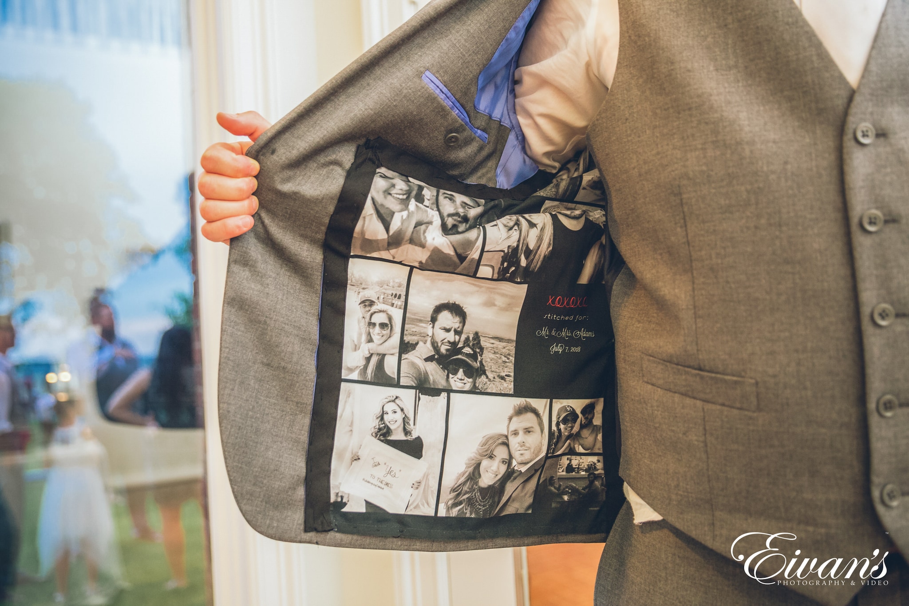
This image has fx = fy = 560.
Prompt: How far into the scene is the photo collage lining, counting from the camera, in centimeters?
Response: 46.4

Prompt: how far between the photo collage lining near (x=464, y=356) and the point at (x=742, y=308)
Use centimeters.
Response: 21.0

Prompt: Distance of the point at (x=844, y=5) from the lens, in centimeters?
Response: 34.1

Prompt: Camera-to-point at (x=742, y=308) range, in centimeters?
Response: 36.0

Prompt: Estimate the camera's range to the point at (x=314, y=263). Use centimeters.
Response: 43.1

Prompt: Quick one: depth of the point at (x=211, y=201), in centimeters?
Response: 40.8

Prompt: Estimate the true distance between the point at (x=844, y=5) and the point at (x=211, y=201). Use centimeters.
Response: 43.5

